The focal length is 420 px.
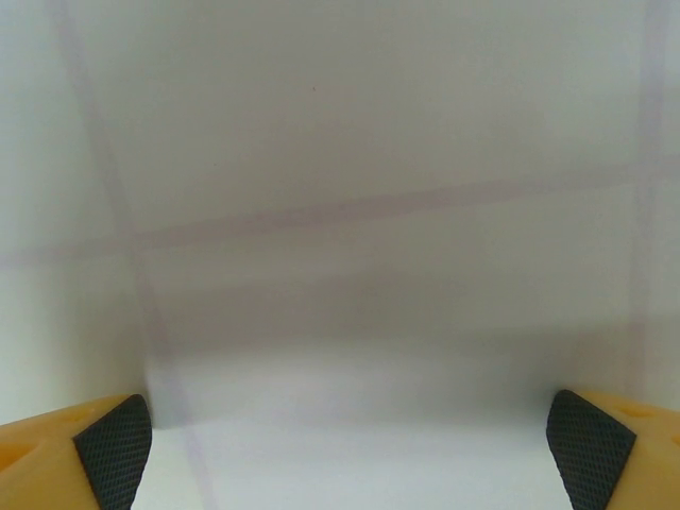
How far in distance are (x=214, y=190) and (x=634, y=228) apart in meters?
0.082

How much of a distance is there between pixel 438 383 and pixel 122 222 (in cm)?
7.5

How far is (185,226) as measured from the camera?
8.4 cm

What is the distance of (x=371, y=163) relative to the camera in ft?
0.259

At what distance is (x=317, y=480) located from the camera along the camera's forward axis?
0.335 ft

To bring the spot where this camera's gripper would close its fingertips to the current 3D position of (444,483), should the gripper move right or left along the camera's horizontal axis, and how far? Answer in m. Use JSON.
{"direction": "right", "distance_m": 0.023}

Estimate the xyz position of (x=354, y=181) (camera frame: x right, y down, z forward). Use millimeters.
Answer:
(3, -15, 80)

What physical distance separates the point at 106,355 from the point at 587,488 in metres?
0.104

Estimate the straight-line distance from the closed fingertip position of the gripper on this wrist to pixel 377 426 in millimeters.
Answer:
9

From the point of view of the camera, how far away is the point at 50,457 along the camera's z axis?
0.066 metres

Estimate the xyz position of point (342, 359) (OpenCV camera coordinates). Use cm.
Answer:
(0.1, 2.2, 9.2)

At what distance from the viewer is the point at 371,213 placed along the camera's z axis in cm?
8.2

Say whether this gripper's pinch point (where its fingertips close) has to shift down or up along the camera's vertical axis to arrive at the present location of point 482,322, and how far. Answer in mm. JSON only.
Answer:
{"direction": "up", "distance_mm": 21}

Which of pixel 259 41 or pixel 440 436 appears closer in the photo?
pixel 259 41

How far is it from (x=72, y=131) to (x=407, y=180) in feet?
0.212

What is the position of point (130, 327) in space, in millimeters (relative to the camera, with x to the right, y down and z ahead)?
(-46, 15, 92)

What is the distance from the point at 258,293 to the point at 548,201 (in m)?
0.060

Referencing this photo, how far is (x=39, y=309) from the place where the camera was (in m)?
0.091

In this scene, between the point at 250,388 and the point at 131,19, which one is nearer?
the point at 131,19

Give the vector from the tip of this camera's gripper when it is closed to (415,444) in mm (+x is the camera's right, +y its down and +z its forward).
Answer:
(16, 9, 5)

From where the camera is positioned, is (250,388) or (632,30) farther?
(250,388)

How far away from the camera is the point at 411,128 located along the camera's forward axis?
7.7 centimetres

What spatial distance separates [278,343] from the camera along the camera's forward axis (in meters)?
0.091

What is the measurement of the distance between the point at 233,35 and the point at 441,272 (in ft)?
0.193

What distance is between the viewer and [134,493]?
8.8cm
